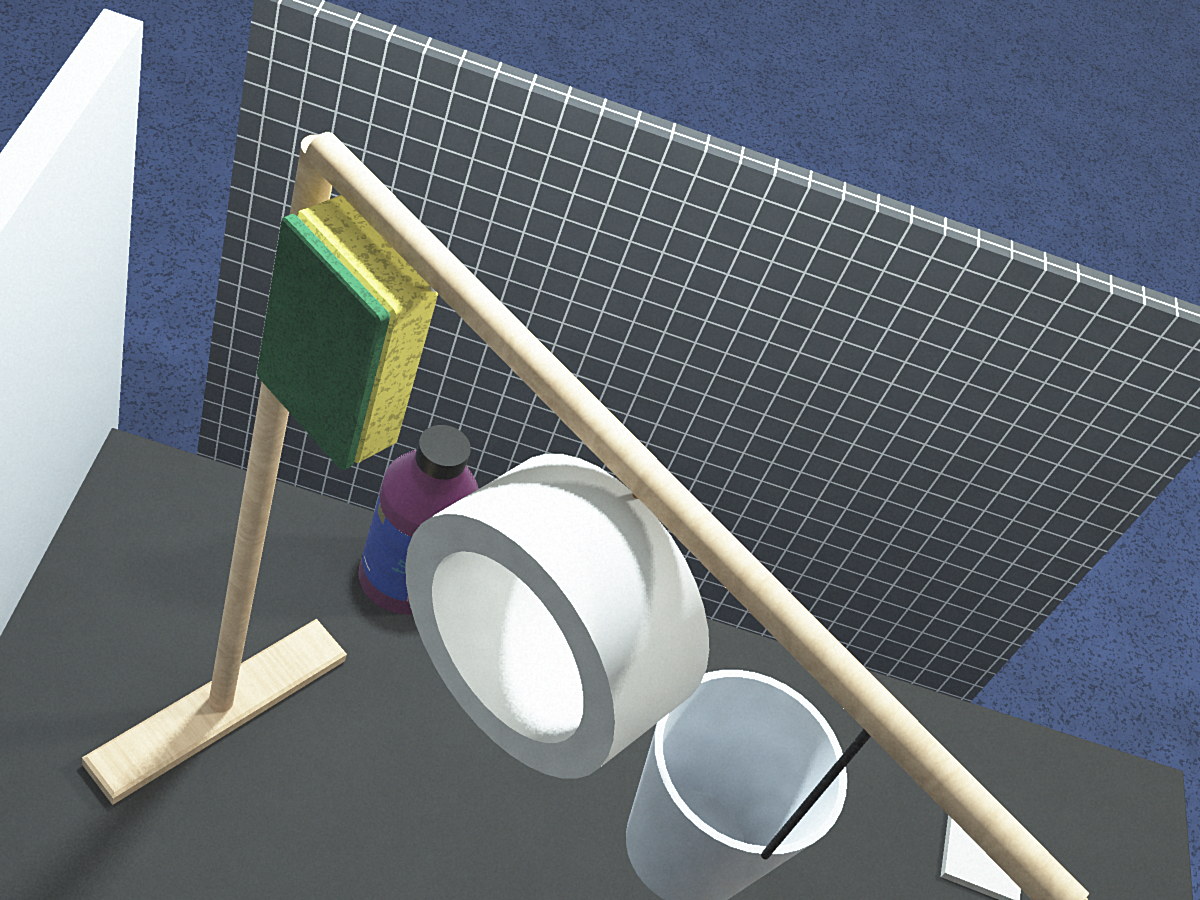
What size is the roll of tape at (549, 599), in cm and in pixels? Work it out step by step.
True size: about 10.0 cm
Edges: (470, 494), (647, 729)
Size in pixels = sqrt((647 - 470)^2 + (729 - 494)^2) = 294 px
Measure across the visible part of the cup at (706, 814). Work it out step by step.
True size: about 9.9 cm
Edges: (643, 881), (811, 705)
Size in pixels = sqrt((811 - 643)^2 + (881 - 705)^2) = 243 px
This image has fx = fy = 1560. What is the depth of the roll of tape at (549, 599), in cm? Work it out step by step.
Depth = focal length * true size / size in pixels = 1560 * 10.0 / 294 = 53.1 cm
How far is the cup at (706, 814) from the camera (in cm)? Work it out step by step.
Depth = focal length * true size / size in pixels = 1560 * 9.9 / 243 = 63.6 cm
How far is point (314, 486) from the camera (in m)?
1.47
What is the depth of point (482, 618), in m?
0.58
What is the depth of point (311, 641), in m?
0.94
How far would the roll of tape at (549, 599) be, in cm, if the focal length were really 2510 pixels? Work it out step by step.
Depth = focal length * true size / size in pixels = 2510 * 10.0 / 294 = 85.4 cm
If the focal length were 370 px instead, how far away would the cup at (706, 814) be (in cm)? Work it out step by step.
Depth = focal length * true size / size in pixels = 370 * 9.9 / 243 = 15.1 cm
